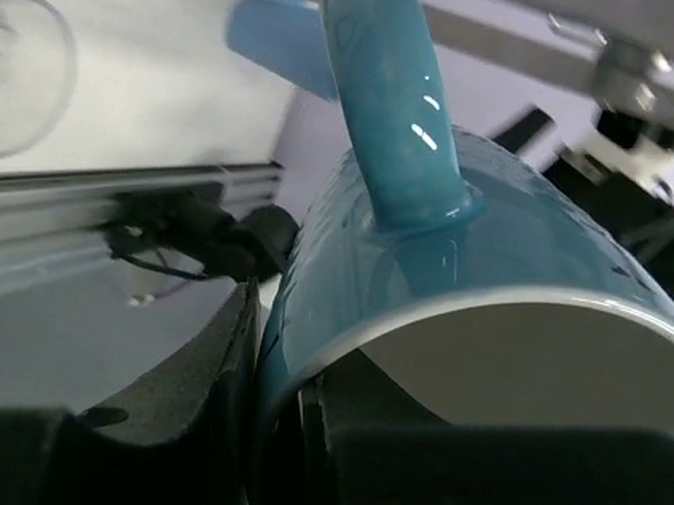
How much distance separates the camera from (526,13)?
0.81m

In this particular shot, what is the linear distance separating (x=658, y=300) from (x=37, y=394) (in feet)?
2.02

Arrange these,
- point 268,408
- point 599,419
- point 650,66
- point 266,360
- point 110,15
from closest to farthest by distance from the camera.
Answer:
point 268,408 < point 266,360 < point 599,419 < point 650,66 < point 110,15

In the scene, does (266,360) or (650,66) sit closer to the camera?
(266,360)

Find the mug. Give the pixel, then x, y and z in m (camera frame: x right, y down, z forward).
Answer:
(470,268), at (0.019, 0.002, 0.093)

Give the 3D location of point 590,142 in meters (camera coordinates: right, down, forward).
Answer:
(0.183, -0.080, 0.455)

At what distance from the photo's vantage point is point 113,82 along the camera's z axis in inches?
19.79

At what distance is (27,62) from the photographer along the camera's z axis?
1.351 ft

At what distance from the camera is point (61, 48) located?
43.3cm

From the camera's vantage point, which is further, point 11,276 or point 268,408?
point 11,276

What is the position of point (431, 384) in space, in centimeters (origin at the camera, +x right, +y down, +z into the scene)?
(2.2, 3.2, 15.2)

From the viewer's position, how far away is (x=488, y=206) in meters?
0.11

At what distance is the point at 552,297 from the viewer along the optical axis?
0.09 m

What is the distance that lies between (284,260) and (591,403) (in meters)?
0.50

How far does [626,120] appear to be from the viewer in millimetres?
435

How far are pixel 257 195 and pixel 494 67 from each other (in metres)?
0.37

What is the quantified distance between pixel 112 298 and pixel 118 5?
0.31m

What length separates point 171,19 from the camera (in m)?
0.54
